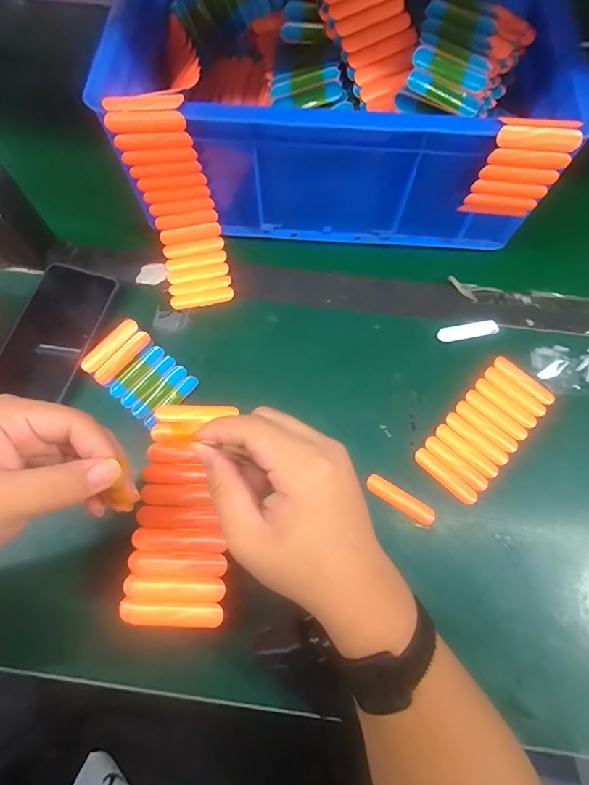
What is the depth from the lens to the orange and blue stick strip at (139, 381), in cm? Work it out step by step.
Edge pixels: (106, 335), (178, 403)
Actual size across the line of sight ≈ 9.4 cm
Size in pixels = √((178 - 106)² + (403 - 335)²) = 99 px
Focal length ≈ 420 px
Depth = focal length × actual size / size in pixels = 420 × 9.4 / 99 = 39.9 cm
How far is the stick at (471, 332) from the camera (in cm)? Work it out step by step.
Edge pixels: (436, 336), (498, 326)
Actual size across the line of sight ≈ 6.2 cm
Size in pixels = √((498 - 436)² + (336 - 326)²) = 63 px
Depth = focal length × actual size / size in pixels = 420 × 6.2 / 63 = 41.3 cm
